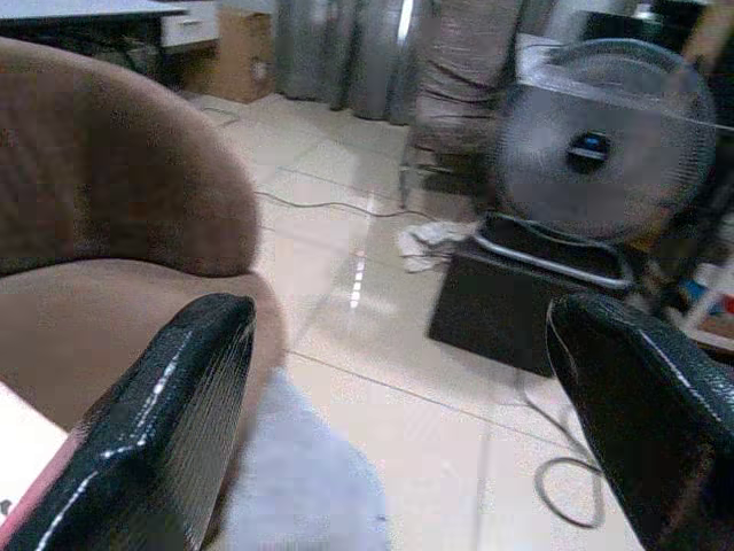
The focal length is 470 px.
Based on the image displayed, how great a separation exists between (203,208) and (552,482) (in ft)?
3.018

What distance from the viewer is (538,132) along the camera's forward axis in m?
1.077

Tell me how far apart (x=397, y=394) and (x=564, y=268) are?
513mm

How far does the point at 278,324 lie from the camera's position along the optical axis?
0.832 m

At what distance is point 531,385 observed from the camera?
1.244 meters

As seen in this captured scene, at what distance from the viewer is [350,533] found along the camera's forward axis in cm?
70.4

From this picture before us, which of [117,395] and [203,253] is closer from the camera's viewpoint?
[117,395]

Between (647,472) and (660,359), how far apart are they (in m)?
0.018

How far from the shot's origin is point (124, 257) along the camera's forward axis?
89.8 centimetres

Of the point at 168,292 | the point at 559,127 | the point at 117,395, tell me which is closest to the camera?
the point at 117,395

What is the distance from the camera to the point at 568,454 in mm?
1080

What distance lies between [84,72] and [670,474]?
39.09 inches

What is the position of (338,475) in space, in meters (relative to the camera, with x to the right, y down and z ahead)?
(-0.037, 0.312, 0.709)

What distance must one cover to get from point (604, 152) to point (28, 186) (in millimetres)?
1126

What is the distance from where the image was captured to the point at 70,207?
0.838 metres

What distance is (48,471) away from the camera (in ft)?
0.185

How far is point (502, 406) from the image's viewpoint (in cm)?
117.0

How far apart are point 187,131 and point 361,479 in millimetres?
662

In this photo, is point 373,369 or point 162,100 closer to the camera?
point 162,100

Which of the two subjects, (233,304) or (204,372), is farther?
(233,304)

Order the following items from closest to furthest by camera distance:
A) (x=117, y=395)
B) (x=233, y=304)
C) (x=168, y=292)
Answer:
(x=117, y=395)
(x=233, y=304)
(x=168, y=292)

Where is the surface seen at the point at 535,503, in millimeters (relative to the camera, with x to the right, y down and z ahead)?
(360, 487, 972)

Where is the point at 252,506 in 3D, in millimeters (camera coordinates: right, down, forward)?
(-143, 306, 604)
